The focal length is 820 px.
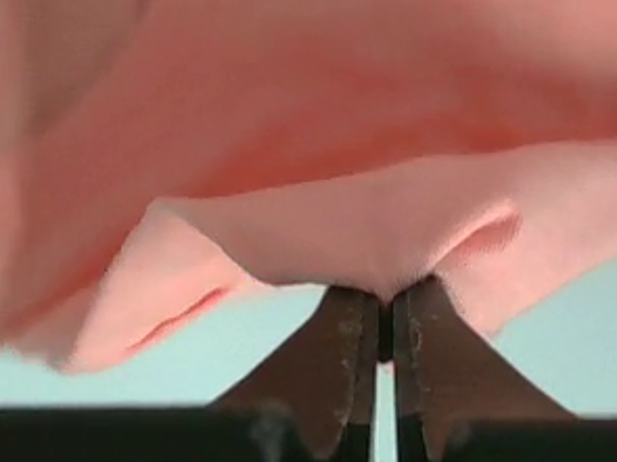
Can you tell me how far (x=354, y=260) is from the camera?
13.0cm

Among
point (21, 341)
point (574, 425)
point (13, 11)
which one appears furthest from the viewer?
point (21, 341)

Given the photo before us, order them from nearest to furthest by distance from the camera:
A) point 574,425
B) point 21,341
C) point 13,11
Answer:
point 574,425
point 13,11
point 21,341

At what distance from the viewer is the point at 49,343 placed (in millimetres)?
280

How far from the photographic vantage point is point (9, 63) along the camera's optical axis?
231mm

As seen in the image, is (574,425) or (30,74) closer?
(574,425)

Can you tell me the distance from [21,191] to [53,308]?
4.2 cm

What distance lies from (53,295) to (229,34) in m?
0.101

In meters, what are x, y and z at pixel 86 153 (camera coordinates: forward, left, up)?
(0.255, 0.067, 0.024)

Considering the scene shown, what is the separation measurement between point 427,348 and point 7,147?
18.5cm

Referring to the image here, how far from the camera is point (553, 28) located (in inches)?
11.04

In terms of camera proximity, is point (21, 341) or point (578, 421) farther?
point (21, 341)

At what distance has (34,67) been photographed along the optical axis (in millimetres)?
235

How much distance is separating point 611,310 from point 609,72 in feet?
0.446

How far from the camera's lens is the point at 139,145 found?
25.7cm

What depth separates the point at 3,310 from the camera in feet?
0.896

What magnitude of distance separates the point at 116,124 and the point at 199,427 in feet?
0.750

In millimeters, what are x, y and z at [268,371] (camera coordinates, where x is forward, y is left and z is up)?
(91, 4, -15)

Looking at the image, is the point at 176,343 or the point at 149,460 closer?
the point at 149,460

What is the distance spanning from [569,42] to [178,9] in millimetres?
141

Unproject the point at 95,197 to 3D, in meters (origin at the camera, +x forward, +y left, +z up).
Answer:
(0.261, 0.066, 0.011)

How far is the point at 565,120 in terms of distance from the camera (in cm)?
29.8

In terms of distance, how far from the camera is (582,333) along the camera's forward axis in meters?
0.387
